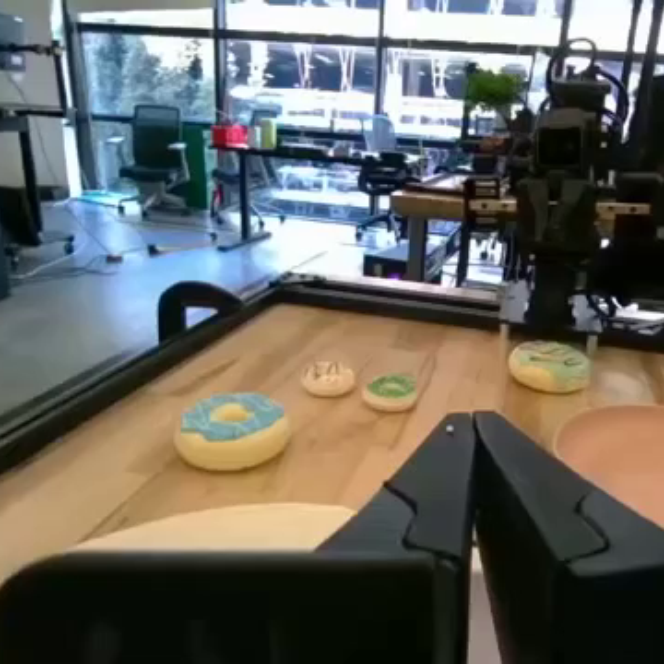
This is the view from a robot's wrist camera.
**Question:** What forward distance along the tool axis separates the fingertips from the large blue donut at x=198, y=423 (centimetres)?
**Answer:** 28.7 centimetres

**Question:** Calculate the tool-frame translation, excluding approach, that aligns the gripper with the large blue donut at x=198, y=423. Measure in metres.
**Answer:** 0.172 metres to the left; 0.150 metres down

